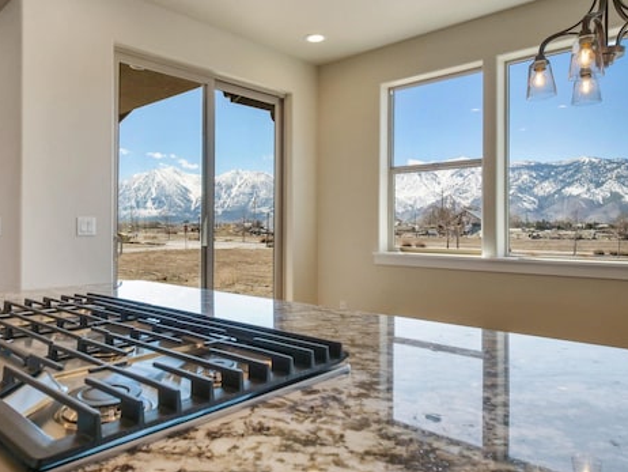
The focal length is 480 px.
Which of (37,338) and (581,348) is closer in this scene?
(37,338)

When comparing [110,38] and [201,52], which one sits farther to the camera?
[201,52]

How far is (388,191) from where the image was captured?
13.5 feet

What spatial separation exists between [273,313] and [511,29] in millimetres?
2940

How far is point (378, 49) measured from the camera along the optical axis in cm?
399

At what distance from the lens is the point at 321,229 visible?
4.44 metres

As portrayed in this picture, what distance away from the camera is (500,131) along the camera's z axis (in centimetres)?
347

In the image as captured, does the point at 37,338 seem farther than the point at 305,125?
No

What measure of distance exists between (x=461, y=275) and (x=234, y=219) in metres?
1.77

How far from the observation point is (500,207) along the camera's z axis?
348 centimetres

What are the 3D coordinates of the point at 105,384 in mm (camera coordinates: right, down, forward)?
(-264, 187, 598)

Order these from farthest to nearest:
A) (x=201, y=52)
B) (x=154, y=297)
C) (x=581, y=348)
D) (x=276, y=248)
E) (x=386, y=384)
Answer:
1. (x=276, y=248)
2. (x=201, y=52)
3. (x=154, y=297)
4. (x=581, y=348)
5. (x=386, y=384)

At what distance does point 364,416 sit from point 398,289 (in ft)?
11.1

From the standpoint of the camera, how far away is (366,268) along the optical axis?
13.5 ft

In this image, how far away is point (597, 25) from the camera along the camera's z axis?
1741 mm

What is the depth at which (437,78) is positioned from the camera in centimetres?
383

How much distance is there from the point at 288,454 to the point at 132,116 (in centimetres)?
305

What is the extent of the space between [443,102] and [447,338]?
311cm

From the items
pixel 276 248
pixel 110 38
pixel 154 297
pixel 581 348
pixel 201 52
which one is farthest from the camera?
pixel 276 248

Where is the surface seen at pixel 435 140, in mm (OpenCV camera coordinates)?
(952, -755, 3877)

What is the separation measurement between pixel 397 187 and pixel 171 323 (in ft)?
10.8

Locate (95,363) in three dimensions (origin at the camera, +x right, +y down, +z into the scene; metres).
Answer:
(-0.30, 0.18, 0.65)

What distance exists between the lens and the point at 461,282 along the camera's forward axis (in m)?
3.59
